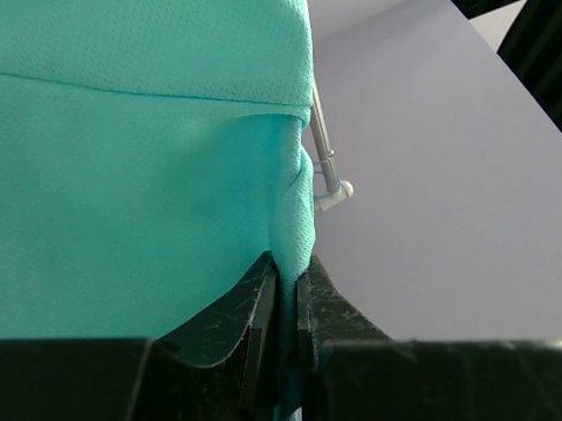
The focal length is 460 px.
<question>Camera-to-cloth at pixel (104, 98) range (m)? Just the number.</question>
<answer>0.152</answer>
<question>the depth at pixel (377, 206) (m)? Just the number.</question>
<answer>0.766</answer>
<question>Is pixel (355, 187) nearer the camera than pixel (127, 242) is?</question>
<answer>No</answer>
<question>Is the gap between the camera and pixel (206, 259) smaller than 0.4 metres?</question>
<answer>Yes</answer>
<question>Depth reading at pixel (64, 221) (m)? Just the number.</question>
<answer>0.155</answer>
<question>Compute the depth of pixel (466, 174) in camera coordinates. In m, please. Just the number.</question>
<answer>0.766</answer>
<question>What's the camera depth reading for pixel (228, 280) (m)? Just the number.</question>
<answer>0.148</answer>
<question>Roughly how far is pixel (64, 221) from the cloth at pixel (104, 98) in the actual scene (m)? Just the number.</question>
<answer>0.043</answer>
